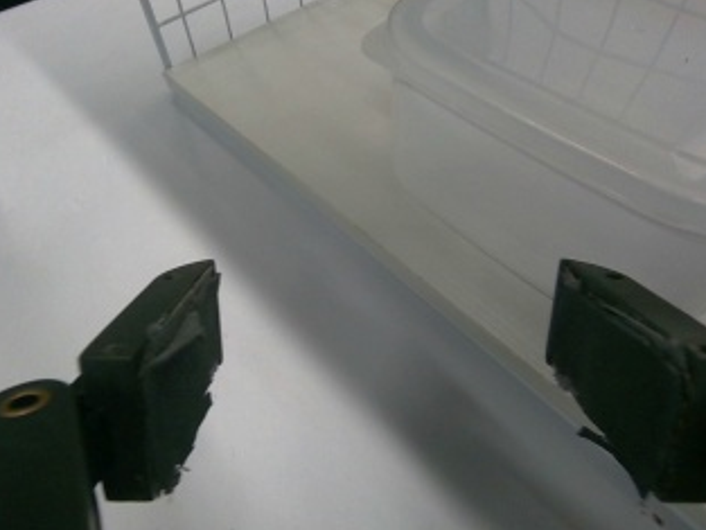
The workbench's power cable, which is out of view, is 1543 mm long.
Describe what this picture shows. Two worn dark gripper fingers reach over a white surface, beside a pale board that holds a see-through plastic tub, with white wire mesh near the top.
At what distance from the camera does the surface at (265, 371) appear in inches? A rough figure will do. 7
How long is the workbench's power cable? 1543 mm
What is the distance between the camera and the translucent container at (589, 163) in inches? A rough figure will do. 4
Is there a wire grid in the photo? Yes, there is.
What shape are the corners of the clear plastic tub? The corners of the tub are rounded.
